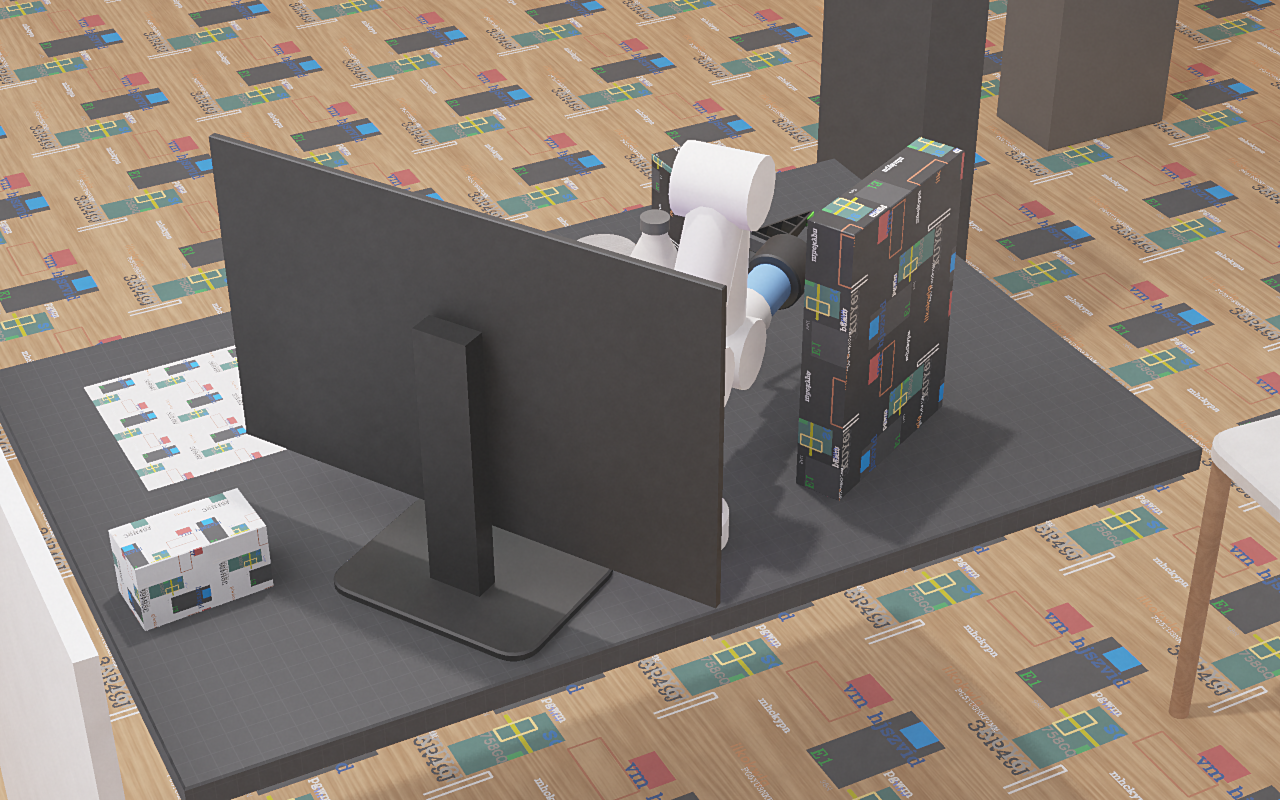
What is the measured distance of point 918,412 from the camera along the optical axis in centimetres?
220.2

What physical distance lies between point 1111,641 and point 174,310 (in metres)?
1.788

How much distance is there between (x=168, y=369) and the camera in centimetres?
231.3

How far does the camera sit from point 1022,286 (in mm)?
4000

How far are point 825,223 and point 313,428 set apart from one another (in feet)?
1.673

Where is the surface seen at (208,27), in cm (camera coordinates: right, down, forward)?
(-98.3, -84.9, 496.7)

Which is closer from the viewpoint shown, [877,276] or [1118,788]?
[877,276]

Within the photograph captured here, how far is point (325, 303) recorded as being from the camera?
1.933 metres

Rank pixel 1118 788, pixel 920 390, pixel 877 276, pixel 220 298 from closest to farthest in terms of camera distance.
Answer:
pixel 877 276
pixel 920 390
pixel 1118 788
pixel 220 298

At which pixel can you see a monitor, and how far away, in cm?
[478,395], 187.1 cm

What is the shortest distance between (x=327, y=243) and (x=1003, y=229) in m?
2.487

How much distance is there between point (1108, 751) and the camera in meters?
2.975

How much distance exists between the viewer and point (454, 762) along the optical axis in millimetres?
2962

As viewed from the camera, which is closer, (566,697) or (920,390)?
(920,390)

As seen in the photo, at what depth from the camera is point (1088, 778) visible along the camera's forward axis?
293.2cm

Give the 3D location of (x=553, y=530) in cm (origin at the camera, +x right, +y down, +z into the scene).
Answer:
(-7.6, 11.5, 192.2)

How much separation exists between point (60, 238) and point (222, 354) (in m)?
1.958

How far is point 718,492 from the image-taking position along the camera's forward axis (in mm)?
1795
